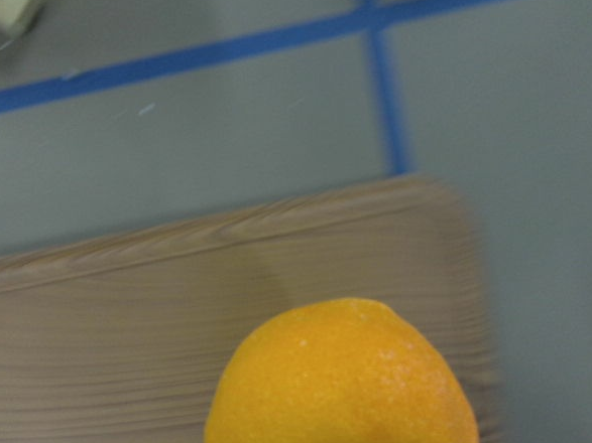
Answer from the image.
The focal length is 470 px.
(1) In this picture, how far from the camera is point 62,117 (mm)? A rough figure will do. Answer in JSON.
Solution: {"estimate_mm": 203}
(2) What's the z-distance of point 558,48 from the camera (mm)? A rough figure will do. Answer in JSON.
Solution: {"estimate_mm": 219}
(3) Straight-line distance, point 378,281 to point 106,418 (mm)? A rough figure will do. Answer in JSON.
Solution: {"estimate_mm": 124}
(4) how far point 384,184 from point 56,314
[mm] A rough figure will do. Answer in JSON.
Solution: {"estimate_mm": 144}
